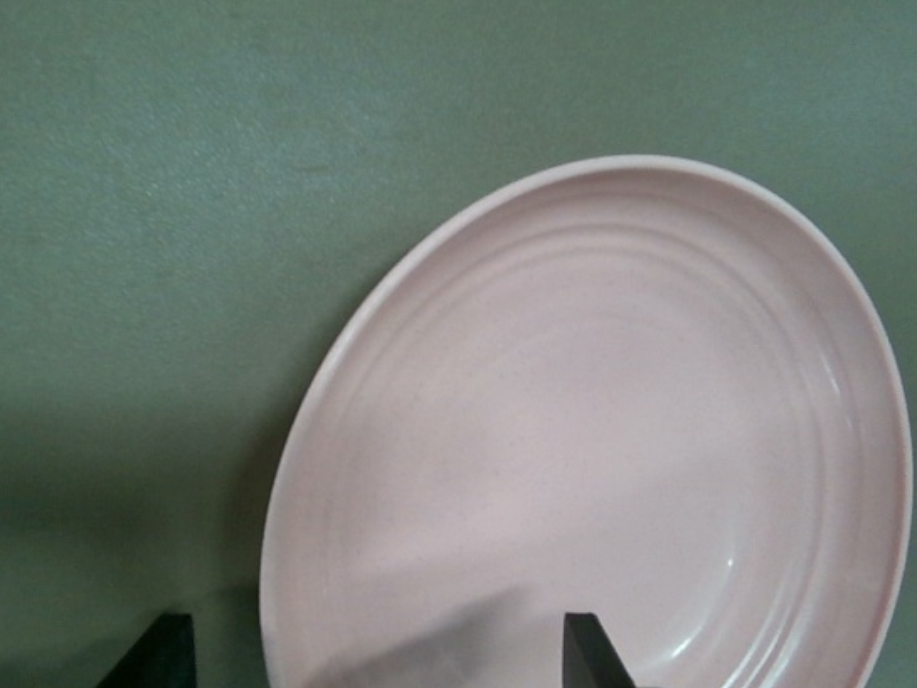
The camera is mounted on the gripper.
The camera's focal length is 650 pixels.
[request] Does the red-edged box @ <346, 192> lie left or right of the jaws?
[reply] Not in frame
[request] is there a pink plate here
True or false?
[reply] True
